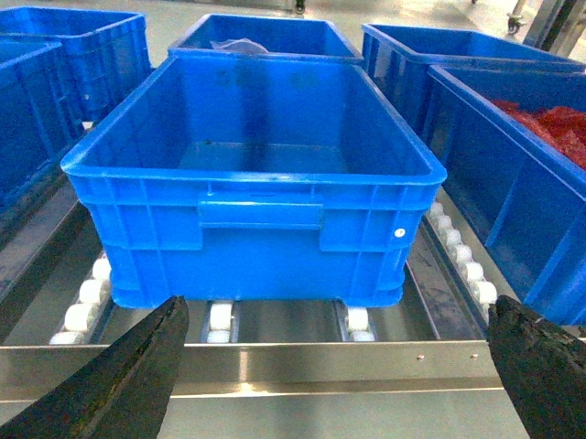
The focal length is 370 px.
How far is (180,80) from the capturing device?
24.31 inches

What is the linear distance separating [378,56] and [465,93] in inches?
16.83

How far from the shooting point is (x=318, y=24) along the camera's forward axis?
96.6cm

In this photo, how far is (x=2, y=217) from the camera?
0.487 m

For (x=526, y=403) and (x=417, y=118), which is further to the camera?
(x=417, y=118)

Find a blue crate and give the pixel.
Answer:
(256, 184)

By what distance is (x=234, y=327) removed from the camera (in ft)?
1.234

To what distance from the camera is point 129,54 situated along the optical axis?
878 millimetres

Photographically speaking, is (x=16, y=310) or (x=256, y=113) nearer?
(x=16, y=310)

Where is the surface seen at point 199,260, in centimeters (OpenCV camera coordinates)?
(-9.3, 3.1, 34.2)

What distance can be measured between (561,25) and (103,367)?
45.68 inches

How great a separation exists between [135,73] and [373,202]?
2.771 feet

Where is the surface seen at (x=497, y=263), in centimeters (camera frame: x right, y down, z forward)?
(26.6, 4.9, 48.4)

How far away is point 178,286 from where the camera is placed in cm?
36.6

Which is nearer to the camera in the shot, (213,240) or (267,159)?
(213,240)

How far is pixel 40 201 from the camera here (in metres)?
0.527

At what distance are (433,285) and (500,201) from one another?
6.29 inches

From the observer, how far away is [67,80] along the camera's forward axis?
0.654 meters
